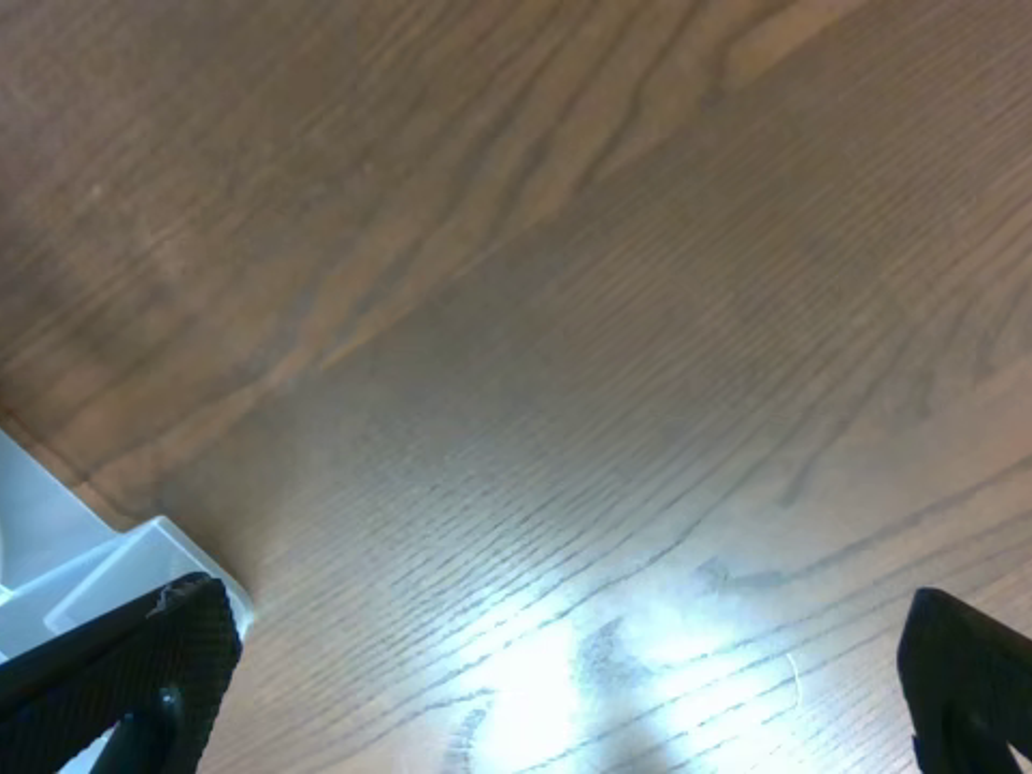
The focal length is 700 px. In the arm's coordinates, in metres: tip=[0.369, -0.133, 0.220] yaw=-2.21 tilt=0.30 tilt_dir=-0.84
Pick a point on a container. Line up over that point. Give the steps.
Container: at (5, 562)
Going straight down, the gripper lands at: (529, 391)
Gap right in the picture: about -0.241 m
Gap up in the picture: about -0.078 m
Picture right, in the arm's axes = (cos(yaw), sin(yaw)) = (cos(-2.21), sin(-2.21)) = (-0.597, -0.803)
Picture up, in the arm's axes = (-sin(yaw), cos(yaw)) = (0.803, -0.597)
Move = gap right * picture right + gap up * picture up = -0.241 * (-0.597, -0.803) + (-0.078) * (0.803, -0.597) = (0.081, 0.240) m
Goal = tip + move = (0.369, -0.133) + (0.081, 0.240) = (0.450, 0.107) m
Distance to move = sqrt(0.081^2 + 0.240^2) = 0.253 m
Lined up to begin with (within 0.02 m)? 0.253 >= 0.02, so no
